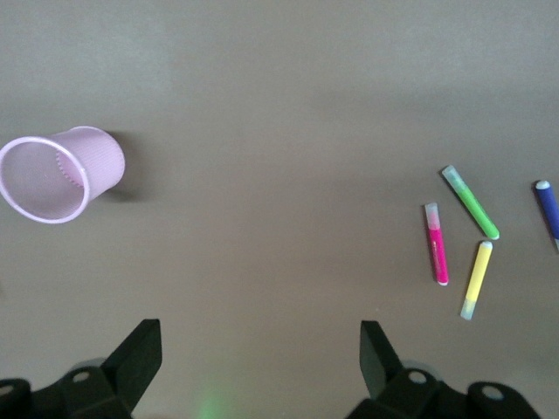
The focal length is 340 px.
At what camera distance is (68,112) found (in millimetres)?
399

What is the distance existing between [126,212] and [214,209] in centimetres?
11.8

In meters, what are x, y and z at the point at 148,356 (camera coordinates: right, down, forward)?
(-0.055, 0.059, 0.138)

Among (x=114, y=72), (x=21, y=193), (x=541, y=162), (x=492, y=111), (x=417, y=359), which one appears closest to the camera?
(x=21, y=193)

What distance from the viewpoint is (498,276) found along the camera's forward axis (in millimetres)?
500

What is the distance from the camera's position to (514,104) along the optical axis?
406 millimetres

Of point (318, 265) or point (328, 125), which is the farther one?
point (318, 265)

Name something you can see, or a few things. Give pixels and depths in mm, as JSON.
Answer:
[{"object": "pink cup", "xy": [61, 172], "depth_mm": 417}]

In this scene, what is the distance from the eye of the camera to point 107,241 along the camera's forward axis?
465 mm

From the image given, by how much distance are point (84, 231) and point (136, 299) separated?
4.91 inches

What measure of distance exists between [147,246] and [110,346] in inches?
7.90

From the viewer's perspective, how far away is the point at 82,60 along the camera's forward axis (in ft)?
1.24

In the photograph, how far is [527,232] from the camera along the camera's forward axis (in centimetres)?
47.4

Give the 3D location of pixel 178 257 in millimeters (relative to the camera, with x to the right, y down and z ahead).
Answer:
(-146, 63, 477)

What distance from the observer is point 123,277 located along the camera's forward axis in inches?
19.20

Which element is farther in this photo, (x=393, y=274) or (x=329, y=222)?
(x=393, y=274)

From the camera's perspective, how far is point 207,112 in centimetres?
40.3

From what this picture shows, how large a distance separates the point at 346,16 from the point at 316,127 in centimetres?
12.3
